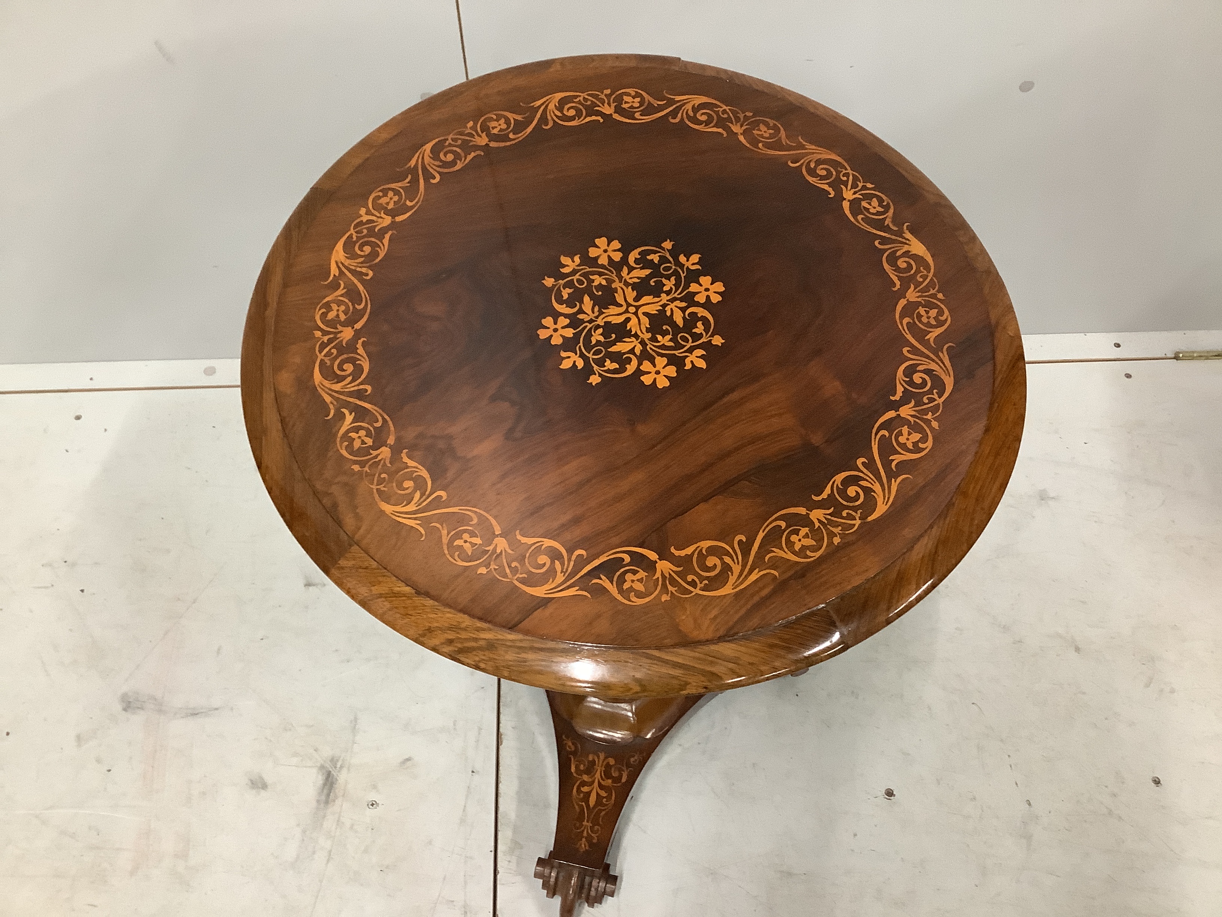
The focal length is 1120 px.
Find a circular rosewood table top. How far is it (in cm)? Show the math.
Pixel: (633, 380)
Edge pixels: (242, 356), (1018, 405)
Apparent span = √((1018 − 242)² + (405 − 356)²) = 778 px
Actual span ≈ 104.0 cm
Depth = focal length × actual span / apparent span = 1120 × 104.0 / 778 = 149.7 cm
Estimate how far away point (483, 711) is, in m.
2.139
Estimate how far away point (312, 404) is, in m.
1.468
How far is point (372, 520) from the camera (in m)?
1.401
